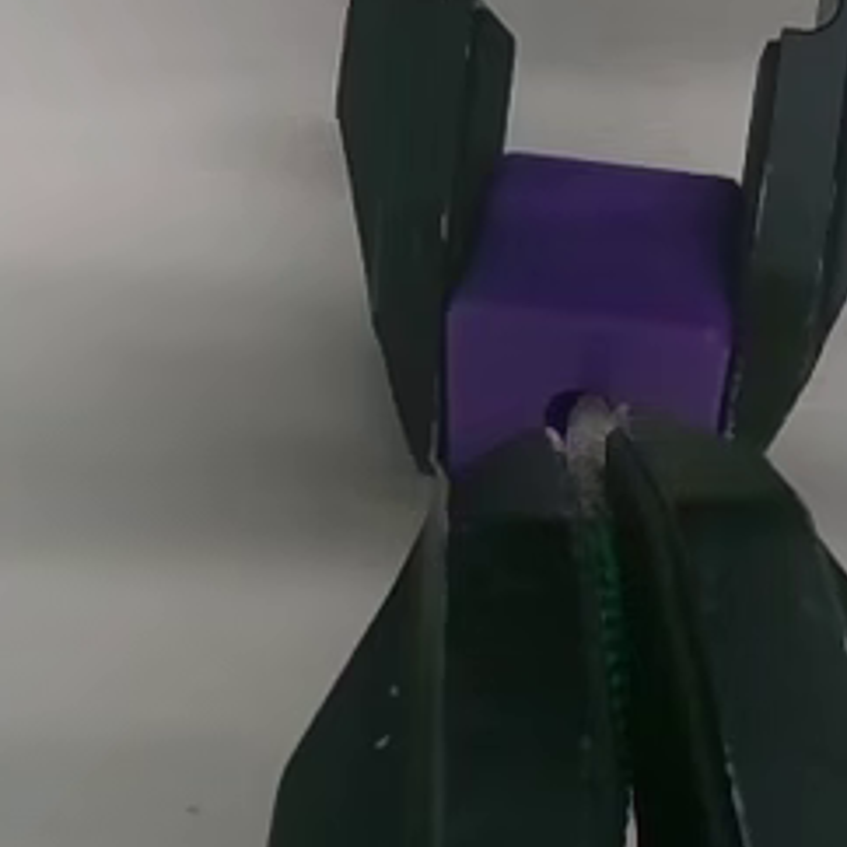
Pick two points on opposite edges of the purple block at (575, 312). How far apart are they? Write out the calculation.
Actual size ≈ 2.6 cm
Edge pixels: (449, 307), (729, 320)
Size in pixels = √((729 - 449)² + (320 - 307)²) = 280 px
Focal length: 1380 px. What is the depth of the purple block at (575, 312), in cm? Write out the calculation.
Distance from the camera = focal length × actual size / size in pixels = 1380 × 2.6 / 280 = 12.8 cm
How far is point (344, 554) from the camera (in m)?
0.145
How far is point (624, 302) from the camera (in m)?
0.130
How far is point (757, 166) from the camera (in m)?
0.131
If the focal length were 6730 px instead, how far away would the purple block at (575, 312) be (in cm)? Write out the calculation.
Distance from the camera = focal length × actual size / size in pixels = 6730 × 2.6 / 280 = 62.5 cm
